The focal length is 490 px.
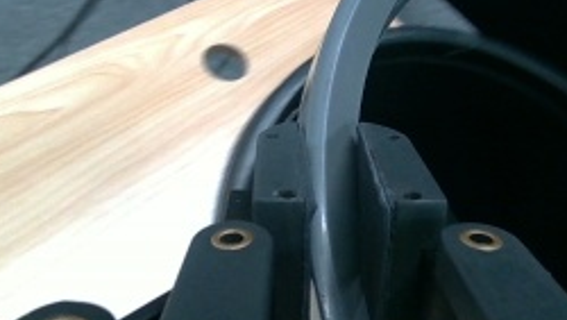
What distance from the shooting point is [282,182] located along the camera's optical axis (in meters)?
0.088

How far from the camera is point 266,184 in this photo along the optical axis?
8.7 cm

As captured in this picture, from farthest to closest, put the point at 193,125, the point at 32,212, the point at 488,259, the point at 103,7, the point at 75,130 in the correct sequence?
the point at 103,7 > the point at 193,125 > the point at 75,130 > the point at 32,212 > the point at 488,259

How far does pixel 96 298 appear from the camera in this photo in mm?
391

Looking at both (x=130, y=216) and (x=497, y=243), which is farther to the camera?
(x=130, y=216)

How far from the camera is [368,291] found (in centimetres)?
9.0

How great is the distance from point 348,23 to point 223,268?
0.076 m

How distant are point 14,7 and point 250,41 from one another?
3.030 feet

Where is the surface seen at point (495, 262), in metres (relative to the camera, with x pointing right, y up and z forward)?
(0.031, -0.015, 0.069)

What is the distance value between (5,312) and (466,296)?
1.293ft

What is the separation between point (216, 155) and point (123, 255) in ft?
0.428

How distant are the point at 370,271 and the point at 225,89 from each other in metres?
0.452

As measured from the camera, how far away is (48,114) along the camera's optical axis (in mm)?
454

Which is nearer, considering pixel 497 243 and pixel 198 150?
pixel 497 243

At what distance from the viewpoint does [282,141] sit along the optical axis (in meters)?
0.104

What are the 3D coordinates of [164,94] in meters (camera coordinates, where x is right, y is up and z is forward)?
(-0.119, 0.066, 0.500)

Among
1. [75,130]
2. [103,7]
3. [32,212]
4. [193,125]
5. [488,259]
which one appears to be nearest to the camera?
[488,259]

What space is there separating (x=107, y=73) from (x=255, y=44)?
0.166 metres

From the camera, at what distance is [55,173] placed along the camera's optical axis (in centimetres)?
43.0

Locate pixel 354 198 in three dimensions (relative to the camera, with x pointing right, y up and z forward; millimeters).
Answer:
(15, -8, 102)

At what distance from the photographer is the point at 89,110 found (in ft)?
1.532

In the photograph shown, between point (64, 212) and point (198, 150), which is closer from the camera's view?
point (64, 212)

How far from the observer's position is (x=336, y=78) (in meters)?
0.113
